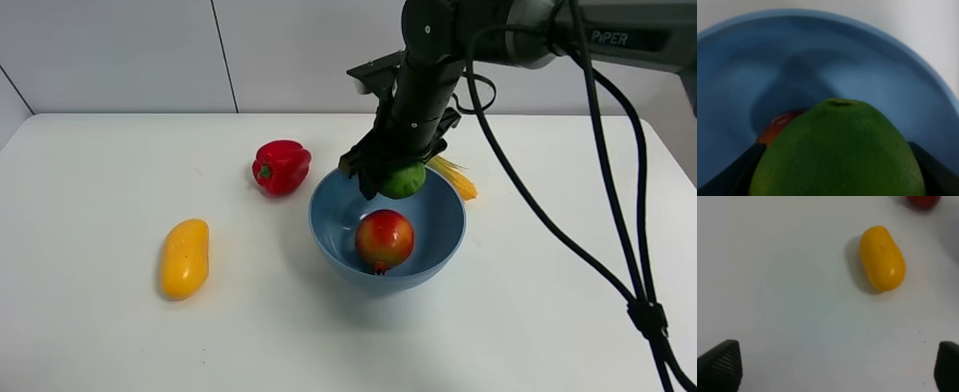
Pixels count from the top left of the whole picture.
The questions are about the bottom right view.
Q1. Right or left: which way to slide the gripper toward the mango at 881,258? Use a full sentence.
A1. In this image, the mango at 881,258 sits on the gripper's right.

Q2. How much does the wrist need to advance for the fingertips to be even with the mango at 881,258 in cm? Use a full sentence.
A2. The axial distance from the jaws to the mango at 881,258 is 24.9 cm.

